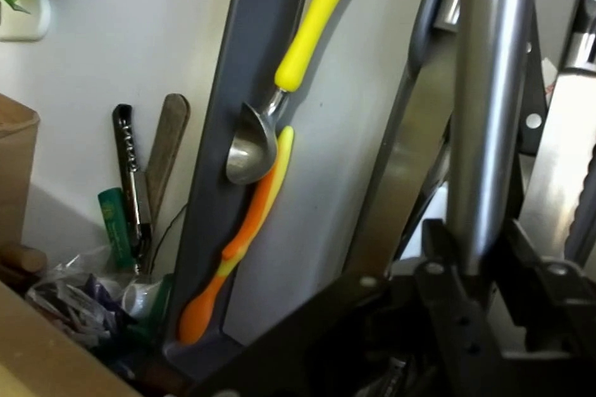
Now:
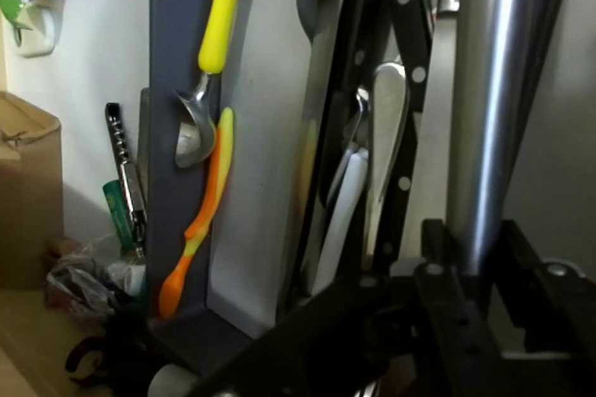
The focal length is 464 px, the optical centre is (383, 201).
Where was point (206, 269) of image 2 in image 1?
[229, 293]
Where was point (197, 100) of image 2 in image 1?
[268, 116]
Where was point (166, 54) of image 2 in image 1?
[234, 64]
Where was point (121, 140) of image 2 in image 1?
[131, 146]
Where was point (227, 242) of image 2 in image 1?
[261, 265]
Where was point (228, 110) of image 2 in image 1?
[289, 129]
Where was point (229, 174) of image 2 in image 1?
[279, 194]
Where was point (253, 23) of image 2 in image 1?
[333, 47]
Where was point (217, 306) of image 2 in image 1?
[237, 333]
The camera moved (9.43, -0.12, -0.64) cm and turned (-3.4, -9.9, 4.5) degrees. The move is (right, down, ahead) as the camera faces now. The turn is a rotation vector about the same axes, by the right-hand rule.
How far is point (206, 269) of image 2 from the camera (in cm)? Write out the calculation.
Same point in image 1: (229, 293)
Lens distortion: small
With the camera's turn undone = (229, 293) rotated by (3.4, 9.9, -4.5) degrees = (321, 270)
Shift in x = 321 - 206 = 115 px
Pixels from centre = 321 - 383 = -62 px
Depth = (focal length · move right - pixels from centre · move ahead) / shift = (464 · 9.43 - (-62) · (-0.64)) / 115 = (4375.52 - 39.68) / 115 = 4335.84 / 115 = 37.7 cm
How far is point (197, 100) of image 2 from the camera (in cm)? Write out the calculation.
Same point in image 1: (268, 116)
Lens distortion: small
With the camera's turn undone = (268, 116) rotated by (3.4, 9.9, -4.5) degrees = (342, 96)
Shift in x = 342 - 197 = 145 px
Pixels from centre = 342 - 383 = -41 px
Depth = (focal length · move right - pixels from centre · move ahead) / shift = (464 · 9.43 - (-41) · (-0.64)) / 145 = (4375.52 - 26.24) / 145 = 4349.28 / 145 = 30.0 cm
